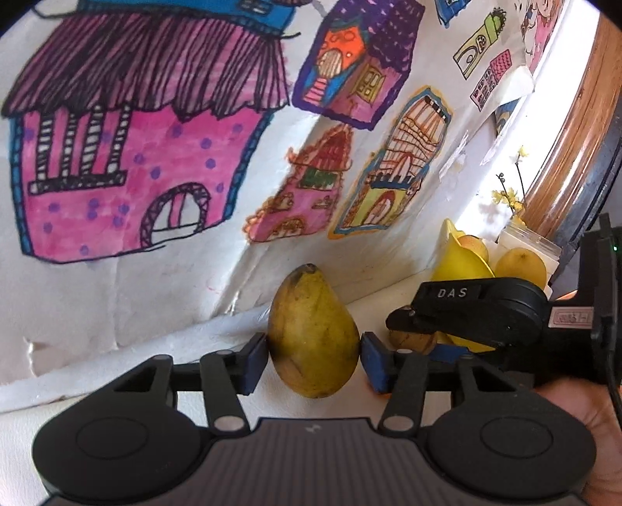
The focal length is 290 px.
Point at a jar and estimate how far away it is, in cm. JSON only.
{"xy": [524, 237], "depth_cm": 24.2}
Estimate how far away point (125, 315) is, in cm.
8.7
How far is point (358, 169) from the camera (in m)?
0.128
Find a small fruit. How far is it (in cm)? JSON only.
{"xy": [413, 341], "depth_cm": 22.7}
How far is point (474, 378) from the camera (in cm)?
8.1
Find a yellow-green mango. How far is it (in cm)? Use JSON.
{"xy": [313, 334], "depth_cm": 12.6}
